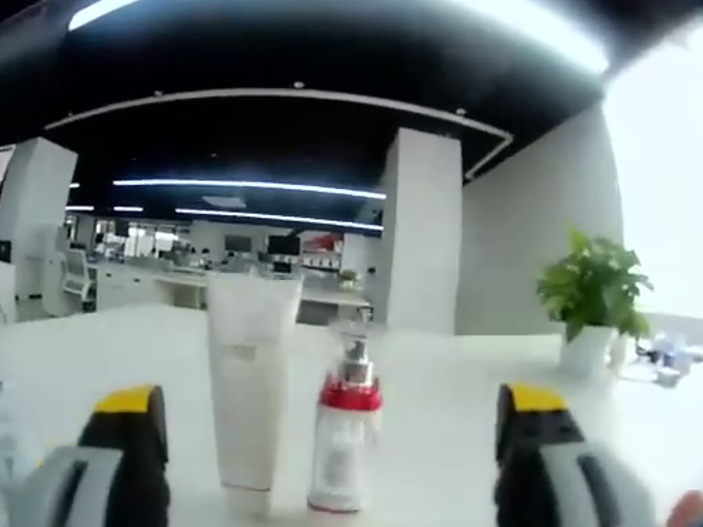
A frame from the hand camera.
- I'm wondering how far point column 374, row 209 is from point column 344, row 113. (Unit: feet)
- approx. 6.6 feet
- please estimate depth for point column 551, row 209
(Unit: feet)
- approx. 7.1 feet
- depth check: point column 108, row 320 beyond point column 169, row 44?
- no
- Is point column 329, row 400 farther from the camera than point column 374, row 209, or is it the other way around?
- point column 374, row 209
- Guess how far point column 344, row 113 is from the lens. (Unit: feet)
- approx. 9.3 feet
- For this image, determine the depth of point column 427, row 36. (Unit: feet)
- approx. 5.4 feet
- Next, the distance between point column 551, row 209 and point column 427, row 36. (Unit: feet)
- approx. 6.0 feet
